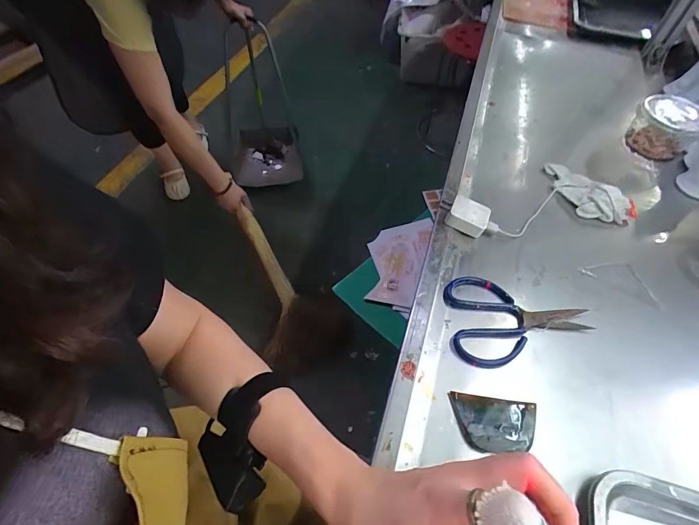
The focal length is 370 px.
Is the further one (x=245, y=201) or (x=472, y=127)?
(x=245, y=201)

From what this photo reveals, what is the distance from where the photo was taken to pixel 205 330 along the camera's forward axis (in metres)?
0.35

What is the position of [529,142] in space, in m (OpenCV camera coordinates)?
(0.557, -0.370, 1.139)

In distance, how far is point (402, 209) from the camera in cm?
174.3

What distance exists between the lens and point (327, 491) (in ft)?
0.81

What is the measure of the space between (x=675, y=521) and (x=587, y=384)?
13.3cm

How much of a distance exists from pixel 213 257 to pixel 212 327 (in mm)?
914

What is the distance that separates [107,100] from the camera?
1.12 meters

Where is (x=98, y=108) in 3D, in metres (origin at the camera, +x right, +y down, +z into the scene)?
(-0.770, -0.471, 1.128)

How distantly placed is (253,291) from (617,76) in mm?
1195

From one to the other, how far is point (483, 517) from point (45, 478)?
0.708 ft

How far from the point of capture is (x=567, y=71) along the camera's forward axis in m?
1.05

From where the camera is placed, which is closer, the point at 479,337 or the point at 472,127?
the point at 479,337

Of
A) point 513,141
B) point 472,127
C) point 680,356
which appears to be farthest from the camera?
point 513,141

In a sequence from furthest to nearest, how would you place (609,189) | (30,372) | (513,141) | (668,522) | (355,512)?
(513,141) → (609,189) → (668,522) → (355,512) → (30,372)

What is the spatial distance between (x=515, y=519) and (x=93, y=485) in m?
0.21

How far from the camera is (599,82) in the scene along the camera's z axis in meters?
0.98

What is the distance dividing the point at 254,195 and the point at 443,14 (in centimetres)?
159.9

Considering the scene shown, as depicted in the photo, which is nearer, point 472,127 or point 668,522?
point 668,522

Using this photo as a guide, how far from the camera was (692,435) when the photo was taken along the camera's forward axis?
40.4cm

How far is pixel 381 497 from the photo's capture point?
0.23 m

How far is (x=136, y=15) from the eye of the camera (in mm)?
788

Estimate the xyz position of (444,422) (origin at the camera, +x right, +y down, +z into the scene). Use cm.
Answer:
(10.1, 17.0, 39.1)
